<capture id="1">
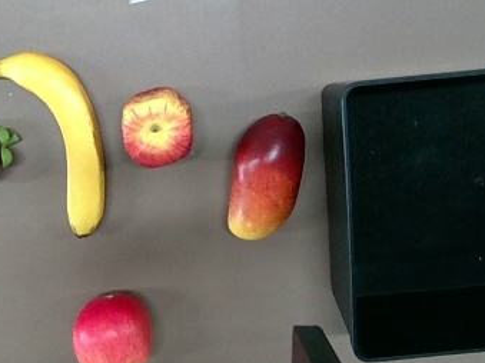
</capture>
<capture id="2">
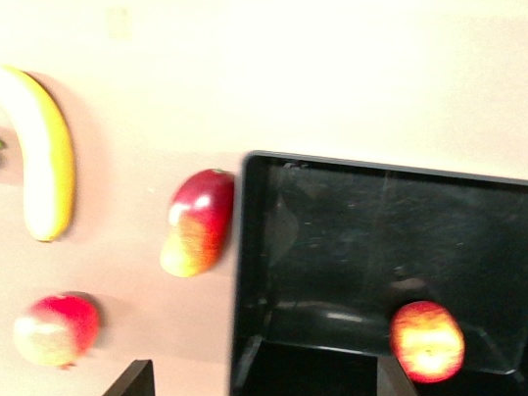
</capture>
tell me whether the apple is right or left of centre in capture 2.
right
